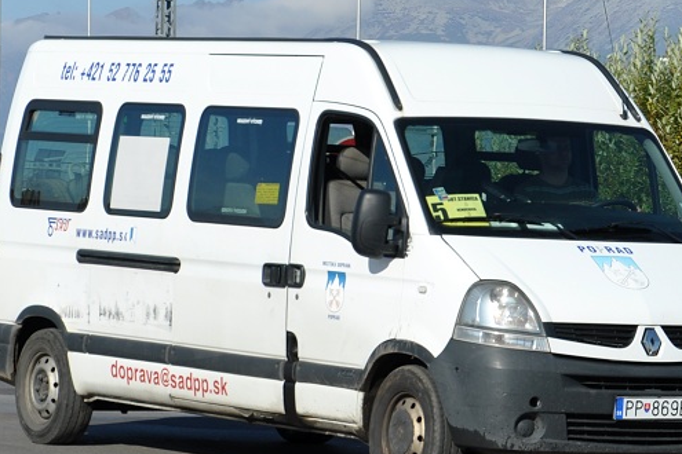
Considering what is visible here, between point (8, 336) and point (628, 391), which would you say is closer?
point (628, 391)

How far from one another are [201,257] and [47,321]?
174cm

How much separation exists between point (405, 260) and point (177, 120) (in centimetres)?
238

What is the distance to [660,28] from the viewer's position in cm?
2049

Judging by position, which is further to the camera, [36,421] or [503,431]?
[36,421]

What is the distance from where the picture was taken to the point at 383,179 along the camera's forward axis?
11.1 meters

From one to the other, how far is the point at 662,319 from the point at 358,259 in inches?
67.3

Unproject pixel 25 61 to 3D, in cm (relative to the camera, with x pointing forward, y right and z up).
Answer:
(1356, -209, 110)

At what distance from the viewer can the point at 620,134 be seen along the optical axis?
1171cm

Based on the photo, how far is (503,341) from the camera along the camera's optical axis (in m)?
10.1

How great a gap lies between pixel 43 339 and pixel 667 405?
15.1ft

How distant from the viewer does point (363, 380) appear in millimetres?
10860

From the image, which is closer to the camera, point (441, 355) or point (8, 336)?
point (441, 355)

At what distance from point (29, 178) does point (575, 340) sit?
4794 mm

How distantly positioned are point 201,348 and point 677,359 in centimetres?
299

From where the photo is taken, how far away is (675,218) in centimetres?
1120

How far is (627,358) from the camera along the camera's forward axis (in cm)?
1018

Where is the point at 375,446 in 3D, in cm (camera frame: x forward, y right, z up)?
(1083, 18, -117)

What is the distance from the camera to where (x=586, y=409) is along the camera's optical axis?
1015 centimetres

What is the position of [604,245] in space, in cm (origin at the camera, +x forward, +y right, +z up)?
(1058, 137, -10)

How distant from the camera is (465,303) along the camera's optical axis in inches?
403
